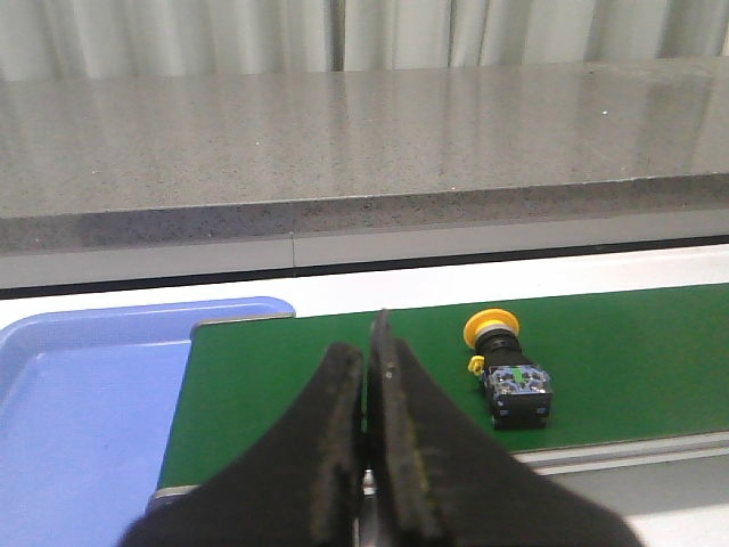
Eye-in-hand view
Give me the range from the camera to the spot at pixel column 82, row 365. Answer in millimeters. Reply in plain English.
About 498 millimeters.
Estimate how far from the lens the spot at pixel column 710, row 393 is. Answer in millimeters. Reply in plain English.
Approximately 361 millimeters.
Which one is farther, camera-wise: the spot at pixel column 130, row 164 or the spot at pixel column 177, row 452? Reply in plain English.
Looks like the spot at pixel column 130, row 164.
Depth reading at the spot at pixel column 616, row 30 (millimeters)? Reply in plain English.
The depth is 1181 millimeters.
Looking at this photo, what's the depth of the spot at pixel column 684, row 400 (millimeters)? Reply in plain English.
Maybe 357 millimeters.
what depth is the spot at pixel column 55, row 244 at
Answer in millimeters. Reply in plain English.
The camera is 572 millimeters from the spot at pixel column 55, row 244.
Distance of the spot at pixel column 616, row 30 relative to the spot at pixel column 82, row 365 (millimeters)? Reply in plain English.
Around 1176 millimeters, point to point.
